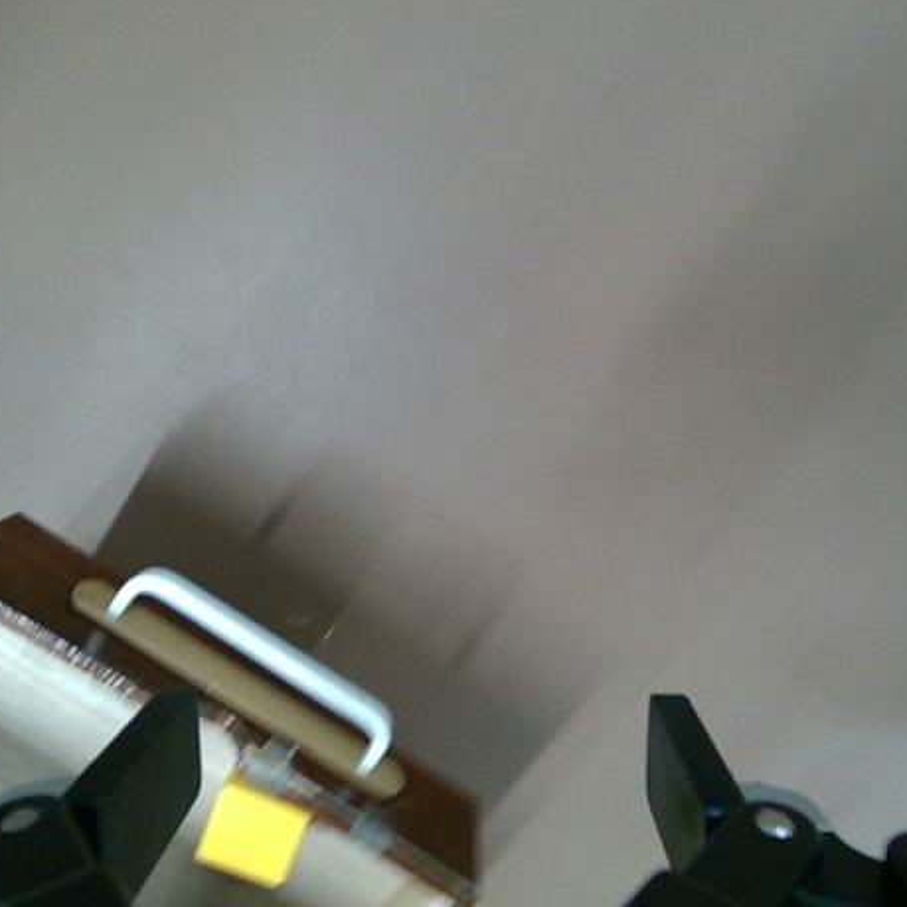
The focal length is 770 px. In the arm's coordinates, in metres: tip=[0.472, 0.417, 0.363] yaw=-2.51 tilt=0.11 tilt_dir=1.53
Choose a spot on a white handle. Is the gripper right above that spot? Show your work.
White handle: pixel (166, 585)
Going straight down, the gripper lands at: (495, 415)
Error right in the picture ≈ -0.169 m
Error up in the picture ≈ -0.063 m
Picture right, in the arm's axes = (cos(yaw), sin(yaw)) = (cos(-2.51), sin(-2.51)) = (-0.807, -0.590)
Picture up, in the arm's axes = (-sin(yaw), cos(yaw)) = (0.590, -0.807)
Move = error right × picture right + error up × picture up = -0.169 × (-0.807, -0.590) + (-0.063) × (0.590, -0.807) = (0.099, 0.151) m
New position = tip + move = (0.472, 0.417) + (0.099, 0.151) = (0.571, 0.568) m
Length of the move = √(0.099² + 0.151²) = 0.181 m
Lined up (within 0.02 m)? 0.181 ≥ 0.02, so no
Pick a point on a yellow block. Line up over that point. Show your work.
Yellow block: pixel (253, 832)
Going straight down, the gripper lands at: (495, 415)
Error right in the picture ≈ -0.127 m
Error up in the picture ≈ -0.199 m
Picture right, in the arm's axes = (cos(yaw), sin(yaw)) = (cos(-2.51), sin(-2.51)) = (-0.807, -0.590)
Picture up, in the arm's axes = (-sin(yaw), cos(yaw)) = (0.590, -0.807)
Move = error right × picture right + error up × picture up = -0.127 × (-0.807, -0.590) + (-0.199) × (0.590, -0.807) = (-0.015, 0.236) m
New position = tip + move = (0.472, 0.417) + (-0.015, 0.236) = (0.457, 0.653) m
Length of the move = √((-0.015)² + 0.236²) = 0.236 m
Lined up already (within 0.02 m)? 0.236 ≥ 0.02, so no
